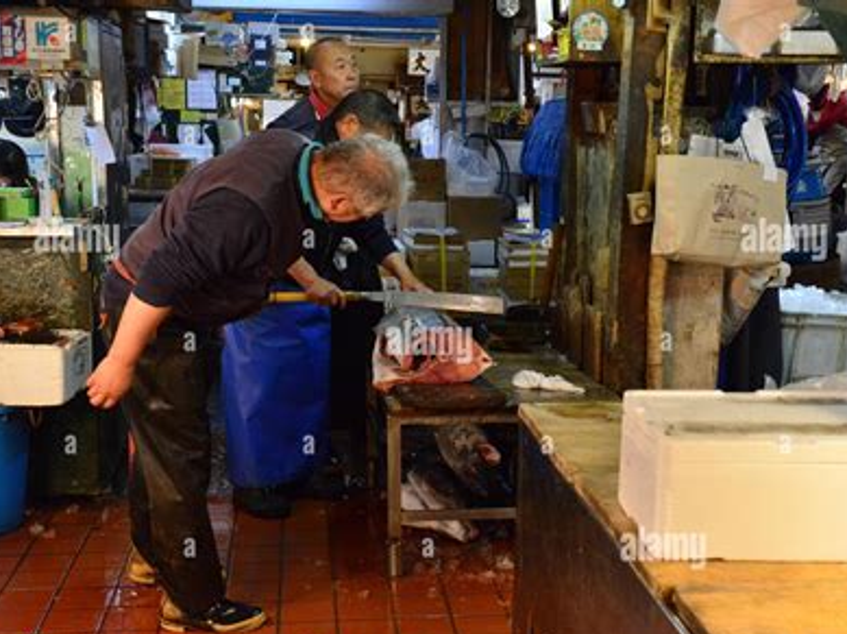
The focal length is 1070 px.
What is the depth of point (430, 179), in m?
8.008
